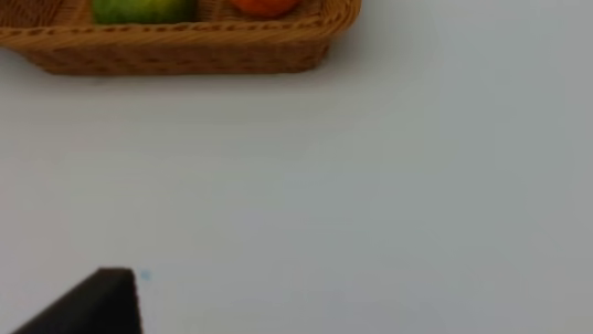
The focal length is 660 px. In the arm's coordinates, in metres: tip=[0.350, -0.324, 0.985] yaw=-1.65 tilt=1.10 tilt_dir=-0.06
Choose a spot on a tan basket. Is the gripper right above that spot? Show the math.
Tan basket: pixel (188, 44)
Going straight down, the gripper lands: below the picture
Offset right in the picture ~ -0.129 m
Offset up in the picture ~ 0.304 m
Picture right, in the arm's axes = (cos(yaw), sin(yaw)) = (cos(-1.65), sin(-1.65)) = (-0.079, -0.997)
Picture up, in the arm's axes = (-sin(yaw), cos(yaw)) = (0.997, -0.079)
Move = offset right * picture right + offset up * picture up = -0.129 * (-0.079, -0.997) + 0.304 * (0.997, -0.079) = (0.313, 0.105) m
Target = tip + move = (0.350, -0.324) + (0.313, 0.105) = (0.663, -0.219) m
Distance to move = sqrt(0.313**2 + 0.105**2) = 0.330 m
Lined up (within 0.02 m)? 0.330 >= 0.02, so no
